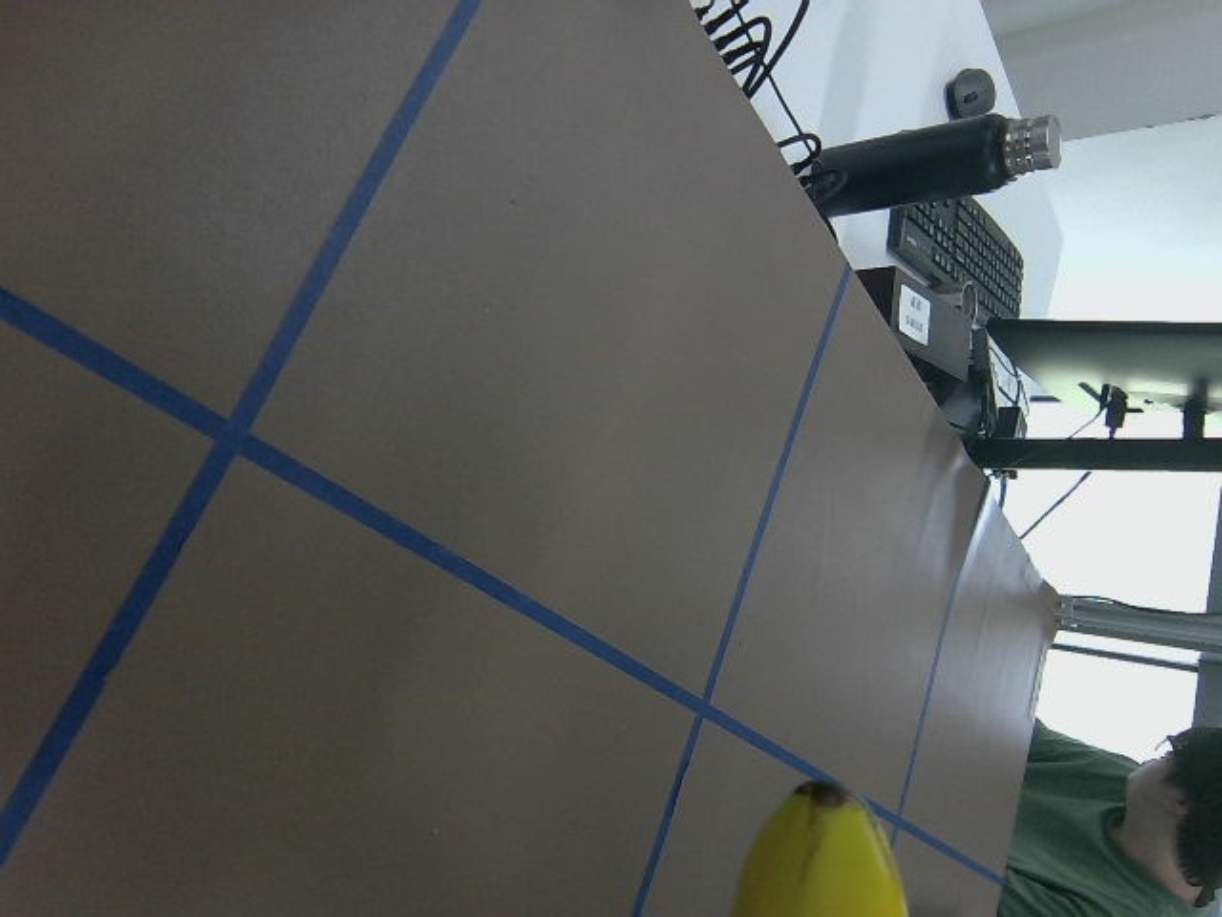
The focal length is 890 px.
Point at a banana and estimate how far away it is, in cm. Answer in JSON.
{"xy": [821, 860], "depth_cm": 17.8}
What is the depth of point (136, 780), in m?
0.345
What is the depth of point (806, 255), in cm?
71.2
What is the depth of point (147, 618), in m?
0.346
